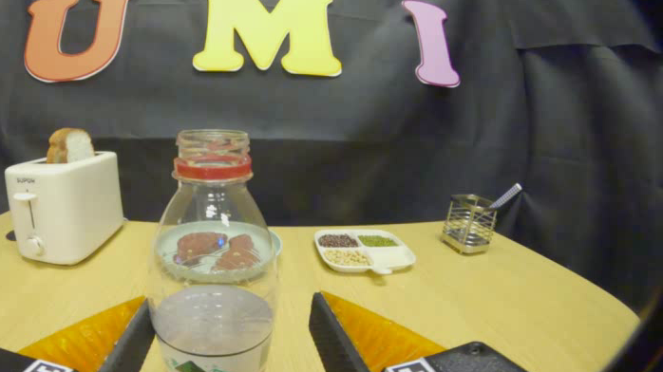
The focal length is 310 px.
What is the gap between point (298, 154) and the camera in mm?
685

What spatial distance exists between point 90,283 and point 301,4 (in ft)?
2.647

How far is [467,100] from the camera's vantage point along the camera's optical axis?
877 mm

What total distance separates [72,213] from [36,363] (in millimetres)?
364

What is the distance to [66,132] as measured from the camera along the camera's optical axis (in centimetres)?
34.0

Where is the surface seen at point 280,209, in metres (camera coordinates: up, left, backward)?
(-0.060, 0.113, -0.694)

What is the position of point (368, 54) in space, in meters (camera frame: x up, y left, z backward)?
(0.376, -0.116, -0.732)

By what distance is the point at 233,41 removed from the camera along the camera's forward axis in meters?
0.605

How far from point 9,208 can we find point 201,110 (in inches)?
22.97

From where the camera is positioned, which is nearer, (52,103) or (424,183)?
(52,103)

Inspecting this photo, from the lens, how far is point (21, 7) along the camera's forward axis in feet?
1.172

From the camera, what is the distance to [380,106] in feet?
2.479

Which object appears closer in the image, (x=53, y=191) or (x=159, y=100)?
(x=53, y=191)

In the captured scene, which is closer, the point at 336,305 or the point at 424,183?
the point at 336,305

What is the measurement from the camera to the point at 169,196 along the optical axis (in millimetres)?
587

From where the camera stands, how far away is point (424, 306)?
0.377 metres

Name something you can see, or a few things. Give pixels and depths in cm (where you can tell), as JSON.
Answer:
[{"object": "toaster", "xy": [63, 208], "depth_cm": 28.9}, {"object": "divided dish", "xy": [365, 251], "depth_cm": 50.6}, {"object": "bottle", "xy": [214, 286], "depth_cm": 10.3}, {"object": "plate", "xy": [223, 247], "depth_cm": 10.6}, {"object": "wire holder", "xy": [467, 222]}]

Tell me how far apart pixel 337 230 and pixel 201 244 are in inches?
19.41
